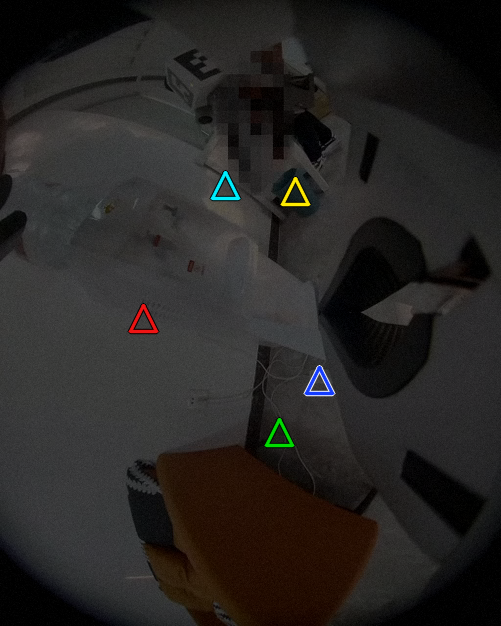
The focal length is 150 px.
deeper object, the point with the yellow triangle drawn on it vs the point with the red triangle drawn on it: the point with the yellow triangle drawn on it
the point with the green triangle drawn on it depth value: 60.5 cm
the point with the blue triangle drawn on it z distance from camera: 53.3 cm
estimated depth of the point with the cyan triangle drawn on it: 85.5 cm
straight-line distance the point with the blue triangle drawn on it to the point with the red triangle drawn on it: 71.6 cm
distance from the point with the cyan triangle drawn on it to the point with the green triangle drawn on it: 155.7 cm
